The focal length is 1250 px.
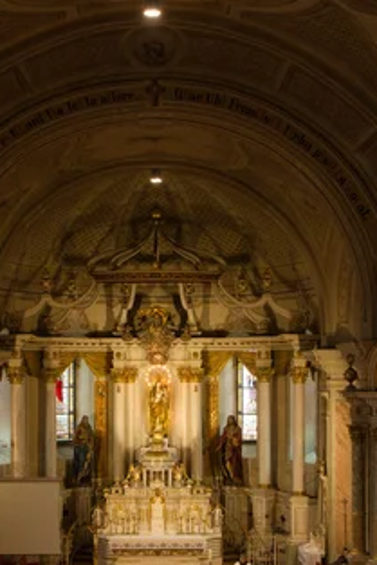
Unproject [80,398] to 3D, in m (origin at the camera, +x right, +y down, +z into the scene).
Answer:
(-2.89, 3.08, 33.35)

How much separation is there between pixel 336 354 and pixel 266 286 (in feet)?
14.2

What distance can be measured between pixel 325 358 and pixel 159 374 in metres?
5.34

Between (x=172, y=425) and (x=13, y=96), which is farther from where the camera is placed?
(x=172, y=425)

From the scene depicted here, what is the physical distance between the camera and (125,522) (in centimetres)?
2972

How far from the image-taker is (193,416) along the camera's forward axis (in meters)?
32.6

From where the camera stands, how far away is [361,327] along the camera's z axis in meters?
23.4

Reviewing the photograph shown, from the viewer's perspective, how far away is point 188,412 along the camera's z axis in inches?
1285

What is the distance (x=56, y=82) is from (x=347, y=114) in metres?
5.16

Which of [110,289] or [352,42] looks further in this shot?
[110,289]

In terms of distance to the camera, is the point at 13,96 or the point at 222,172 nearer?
the point at 13,96

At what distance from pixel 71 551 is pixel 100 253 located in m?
7.69

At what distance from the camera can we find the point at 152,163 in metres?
28.6

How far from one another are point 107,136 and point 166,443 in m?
9.07

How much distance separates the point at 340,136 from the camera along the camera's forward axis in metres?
22.5

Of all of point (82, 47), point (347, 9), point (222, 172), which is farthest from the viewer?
point (222, 172)

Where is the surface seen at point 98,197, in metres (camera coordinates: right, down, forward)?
(-2.26, -2.12, 31.49)

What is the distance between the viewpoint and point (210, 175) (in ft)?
93.9

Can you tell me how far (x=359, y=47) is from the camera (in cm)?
1996

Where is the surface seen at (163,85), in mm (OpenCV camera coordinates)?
(-459, -3543, 22840)

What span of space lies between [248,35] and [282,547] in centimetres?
1448

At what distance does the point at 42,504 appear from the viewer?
2261 cm

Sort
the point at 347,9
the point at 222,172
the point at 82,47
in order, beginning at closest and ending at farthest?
1. the point at 347,9
2. the point at 82,47
3. the point at 222,172
